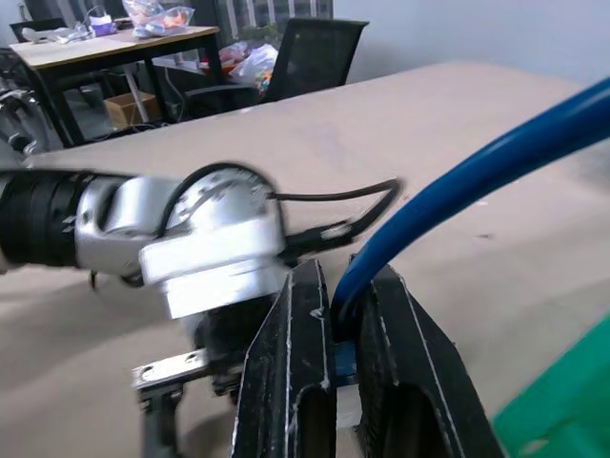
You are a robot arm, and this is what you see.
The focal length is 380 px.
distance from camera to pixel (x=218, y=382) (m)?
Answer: ~0.173 m
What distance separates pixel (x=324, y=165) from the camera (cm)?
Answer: ~44.8 cm
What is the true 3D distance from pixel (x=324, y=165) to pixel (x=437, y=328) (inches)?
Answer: ~15.4 in
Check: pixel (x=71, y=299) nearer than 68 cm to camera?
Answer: yes
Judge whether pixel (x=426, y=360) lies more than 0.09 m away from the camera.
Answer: no
